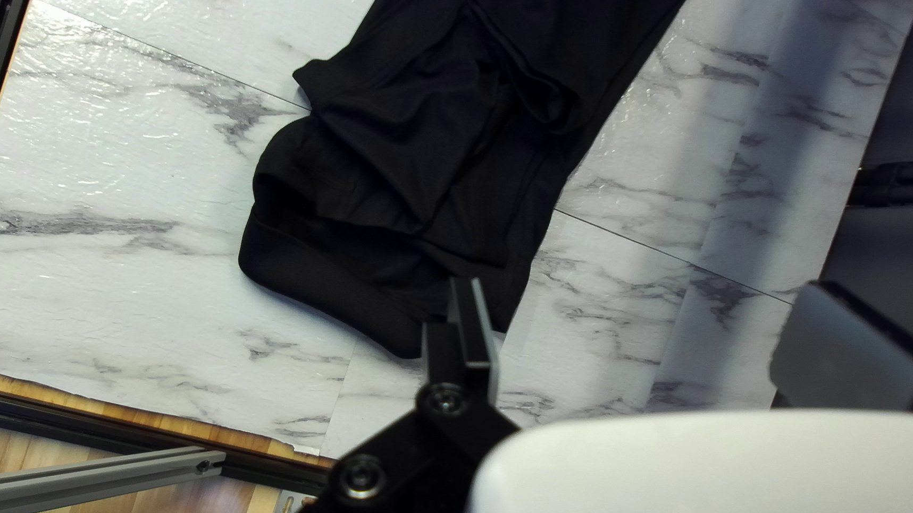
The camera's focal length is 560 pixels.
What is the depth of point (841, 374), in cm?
12.7
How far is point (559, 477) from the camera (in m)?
0.070
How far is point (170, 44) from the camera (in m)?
0.422
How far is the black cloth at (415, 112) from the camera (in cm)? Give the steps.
True span ~ 23.5 cm
Edges: (316, 60), (560, 190)
Span in pixels = sqrt((560 - 316)**2 + (190 - 60)**2) = 276 px
Distance = focal length * true span / span in pixels = 560 * 23.5 / 276 = 47.7 cm
